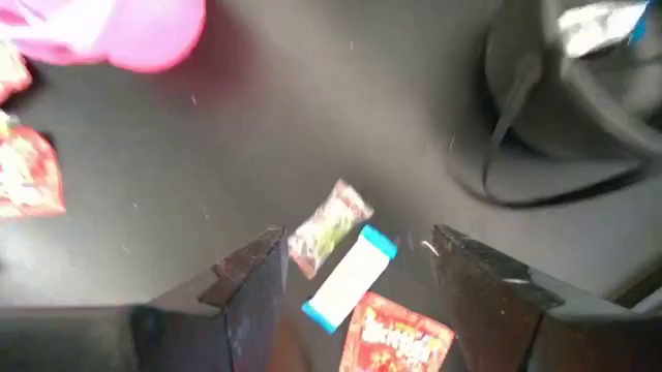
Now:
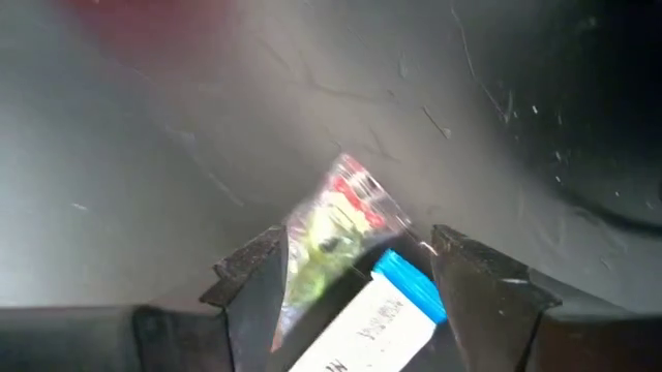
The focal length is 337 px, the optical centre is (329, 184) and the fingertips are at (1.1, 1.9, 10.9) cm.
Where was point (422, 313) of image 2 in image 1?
[383, 254]
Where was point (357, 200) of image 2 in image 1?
[347, 203]
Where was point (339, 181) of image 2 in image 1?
[338, 193]
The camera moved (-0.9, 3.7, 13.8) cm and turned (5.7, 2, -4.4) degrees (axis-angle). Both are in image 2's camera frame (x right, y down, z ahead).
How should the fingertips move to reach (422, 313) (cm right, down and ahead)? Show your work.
Match in image 1: (383, 254)
Lens distortion: small
With the camera's turn undone = (383, 254) rotated by (-5.7, -2, 4.4) degrees = (365, 293)
Shift in x = 365 − 422 = -57 px
Pixels from centre = 365 − 329 = 36 px
Depth = (focal length × move right − pixels from centre × move ahead) / shift = (337 × (-0.9) − 36 × 13.8) / (-57) = (-303.3 − 496.8) / (-57) = -800.1 / (-57) = 14.0 cm
Right of the camera = (x − centre x) × depth / focal length = (422 − 329) × 14.0 / 337 = 3.9 cm
Down from the camera = (y − centre y) × depth / focal length = (313 − 184) × 14.0 / 337 = 5.4 cm
From the fingertips = (right, down, depth) − fingertips = (3.9, 5.4, 14.0) − (1.1, 1.9, 10.9) = (2.8, 3.5, 3.1) cm
Between the fingers? no
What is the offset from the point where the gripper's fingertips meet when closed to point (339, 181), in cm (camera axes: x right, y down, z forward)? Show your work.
Match in image 1: (338, 193)
Lens distortion: small
With the camera's turn undone = (338, 193) rotated by (-5.7, -2, 4.4) degrees = (324, 227)
Shift in y = 227 − 181 = 46 px
Pixels from centre = 227 − 184 = 43 px
Depth = (focal length × move down − pixels from centre × move ahead) / shift = (337 × 3.7 − 43 × 13.8) / 46 = (1246.9 − 593.4) / 46 = 653.5 / 46 = 14.2 cm
Right of the camera = (x − centre x) × depth / focal length = (339 − 329) × 14.2 / 337 = 0.4 cm
Down from the camera = (y − centre y) × depth / focal length = (181 − 184) × 14.2 / 337 = -0.1 cm
From the fingertips = (right, down, depth) − fingertips = (0.4, -0.1, 14.2) − (1.1, 1.9, 10.9) = (-0.7, -2.0, 3.3) cm
Between the fingers? no
